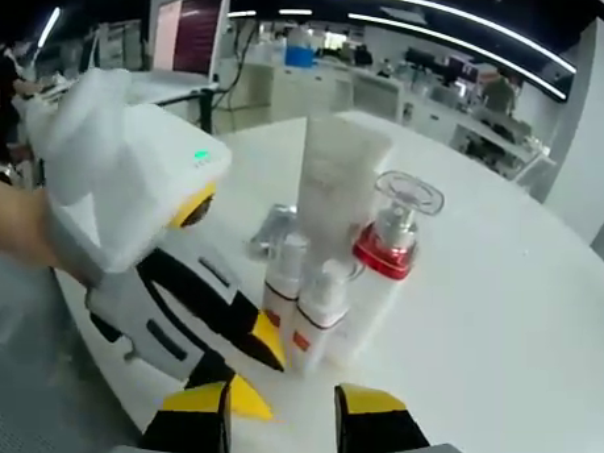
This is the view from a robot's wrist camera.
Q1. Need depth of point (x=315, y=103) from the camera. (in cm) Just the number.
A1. 254.8

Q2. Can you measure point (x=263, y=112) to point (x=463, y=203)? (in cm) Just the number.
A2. 337.2

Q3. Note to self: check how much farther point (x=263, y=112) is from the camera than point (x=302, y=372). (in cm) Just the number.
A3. 326.8

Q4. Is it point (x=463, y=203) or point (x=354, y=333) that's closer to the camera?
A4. point (x=354, y=333)

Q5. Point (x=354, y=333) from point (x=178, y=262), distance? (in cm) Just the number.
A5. 13.1

